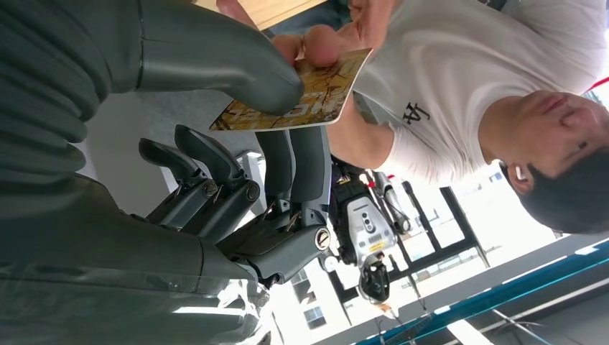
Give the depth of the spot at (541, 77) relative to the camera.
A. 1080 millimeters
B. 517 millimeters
B

